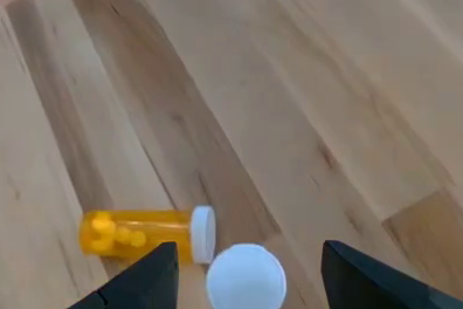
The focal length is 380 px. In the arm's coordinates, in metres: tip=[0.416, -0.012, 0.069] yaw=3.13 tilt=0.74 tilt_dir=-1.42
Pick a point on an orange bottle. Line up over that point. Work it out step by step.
Orange bottle: at (145, 233)
Spot straight below the gripper: (260, 266)
Gap right in the picture ≈ -0.056 m
Gap up in the picture ≈ 0.025 m
Picture right, in the arm's axes = (cos(yaw), sin(yaw)) = (cos(3.13), sin(3.13)) = (-1.000, 0.012)
Picture up, in the arm's axes = (-sin(yaw), cos(yaw)) = (-0.012, -1.000)
Move = gap right * picture right + gap up * picture up = -0.056 * (-1.000, 0.012) + 0.025 * (-0.012, -1.000) = (0.056, -0.026) m
Target = tip + move = (0.416, -0.012) + (0.056, -0.026) = (0.472, -0.038) m
Length of the move = sqrt(0.056^2 + (-0.026)^2) = 0.062 m
Already lined up (within 0.02 m)? 0.062 >= 0.02, so no
